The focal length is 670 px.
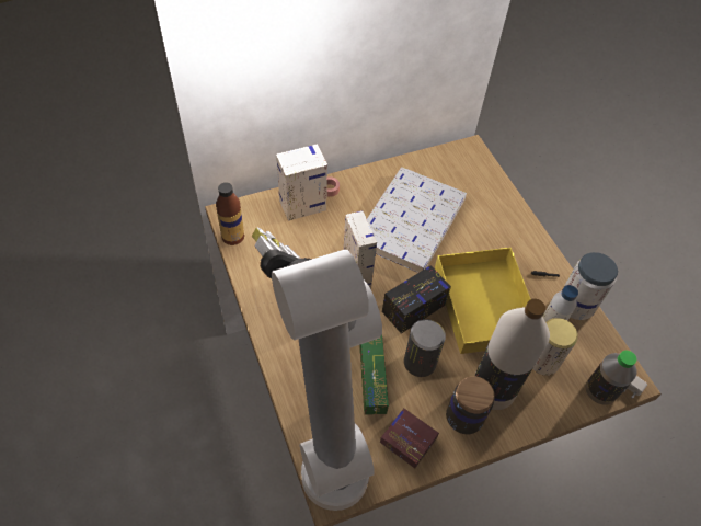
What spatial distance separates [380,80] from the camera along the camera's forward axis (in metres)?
1.51

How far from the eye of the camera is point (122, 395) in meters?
1.99

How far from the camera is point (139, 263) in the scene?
2.26 metres

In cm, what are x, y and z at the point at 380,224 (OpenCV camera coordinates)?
(6.9, -8.9, 152.8)

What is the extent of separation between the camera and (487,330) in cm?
140.5

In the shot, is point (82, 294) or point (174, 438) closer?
point (174, 438)

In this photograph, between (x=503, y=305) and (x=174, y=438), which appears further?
(x=174, y=438)

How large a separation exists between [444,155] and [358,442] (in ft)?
2.79

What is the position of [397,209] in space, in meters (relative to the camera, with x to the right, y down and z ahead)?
(0.108, -0.123, 1.555)

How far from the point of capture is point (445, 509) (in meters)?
1.84

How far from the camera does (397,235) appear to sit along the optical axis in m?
1.51

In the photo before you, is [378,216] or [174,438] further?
[174,438]

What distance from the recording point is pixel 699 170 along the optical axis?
8.645 feet

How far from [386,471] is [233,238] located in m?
0.60

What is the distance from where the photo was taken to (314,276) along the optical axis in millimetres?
829

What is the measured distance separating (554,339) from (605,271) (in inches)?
7.39

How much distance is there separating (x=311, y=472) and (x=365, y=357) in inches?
11.04
